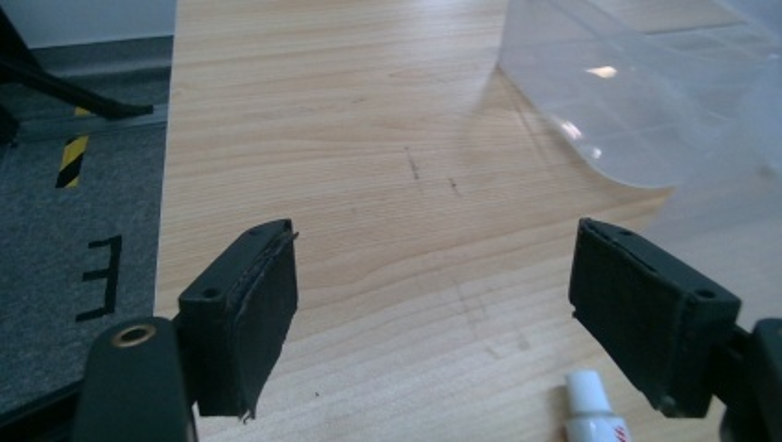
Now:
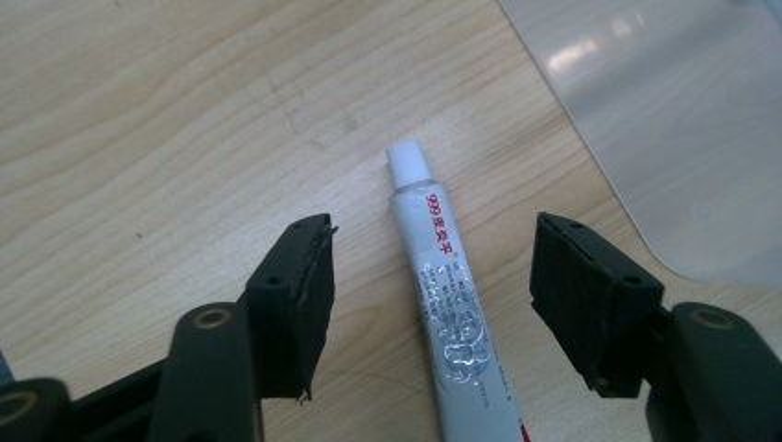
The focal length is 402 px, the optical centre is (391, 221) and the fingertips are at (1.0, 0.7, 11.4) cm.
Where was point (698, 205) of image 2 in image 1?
out of view
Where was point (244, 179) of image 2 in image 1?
[423, 367]
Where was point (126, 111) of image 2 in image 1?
[337, 284]
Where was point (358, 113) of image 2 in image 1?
[531, 336]
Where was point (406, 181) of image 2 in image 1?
[588, 407]
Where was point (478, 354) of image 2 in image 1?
out of view
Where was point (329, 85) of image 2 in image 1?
[507, 307]
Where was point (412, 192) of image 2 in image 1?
[595, 419]
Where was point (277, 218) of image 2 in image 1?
[448, 411]
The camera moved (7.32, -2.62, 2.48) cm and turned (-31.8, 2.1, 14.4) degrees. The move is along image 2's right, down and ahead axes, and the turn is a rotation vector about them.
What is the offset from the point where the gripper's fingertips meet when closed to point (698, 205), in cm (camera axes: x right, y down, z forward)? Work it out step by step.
Same point in image 1: out of view, so can't triangulate
Depth ≈ 16.2 cm
Right of the camera = (x − centre x) × depth ÷ focal length = (698 − 391) × 16.2 ÷ 402 = 12.4 cm
Down from the camera = (y − centre y) × depth ÷ focal length = (205 − 221) × 16.2 ÷ 402 = -0.6 cm
From the fingertips = (right, down, depth) − fingertips = (12.4, -0.6, 16.2) − (1.0, 0.7, 11.4) = (11.4, -1.3, 4.8) cm
Would the fingertips close on that exact spot? no
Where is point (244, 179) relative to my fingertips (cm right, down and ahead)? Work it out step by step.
Same point in image 1: (423, 367)
Lens distortion: small
With the camera's turn undone = (423, 367) rotated by (31.8, -2.1, -14.4) degrees = (413, 129)
Shift in x = 413 − 244 = 169 px
Pixels from centre = 413 − 391 = 22 px
Depth = (focal length × move right − pixels from centre × move ahead) ÷ shift = (402 × 7.32 − 22 × 2.48) ÷ 169 = (2942.64 − 54.56) ÷ 169 = 2888.08 ÷ 169 = 17.1 cm
Right of the camera = (x − centre x) × depth ÷ focal length = (244 − 391) × 17.1 ÷ 402 = -6.3 cm
Down from the camera = (y − centre y) × depth ÷ focal length = (179 − 221) × 17.1 ÷ 402 = -1.8 cm
From the fingertips = (right, down, depth) − fingertips = (-6.3, -1.8, 17.1) − (1.0, 0.7, 11.4) = (-7.3, -2.5, 5.7) cm
Would the fingertips close on that exact spot? no
